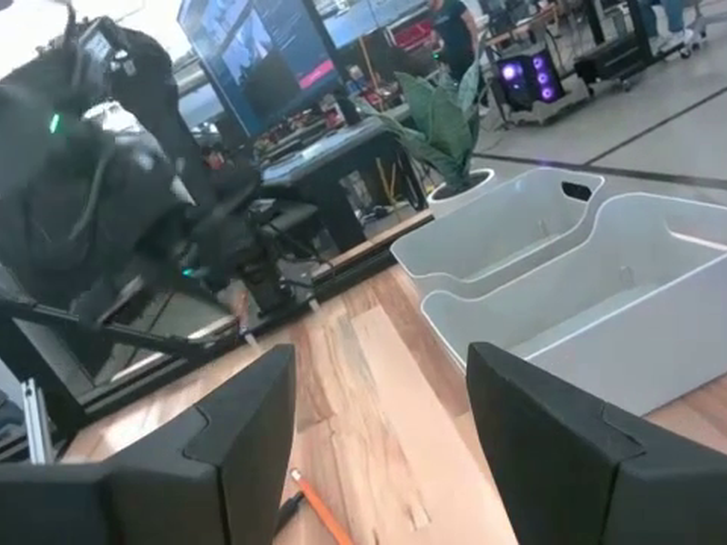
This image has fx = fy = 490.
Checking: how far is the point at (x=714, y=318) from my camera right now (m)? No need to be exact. about 0.30 m
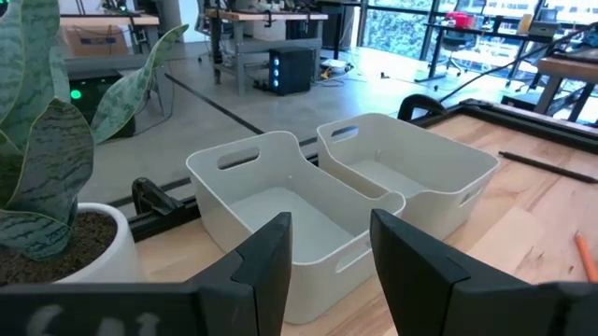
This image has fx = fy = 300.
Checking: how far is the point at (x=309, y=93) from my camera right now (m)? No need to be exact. about 3.61 m
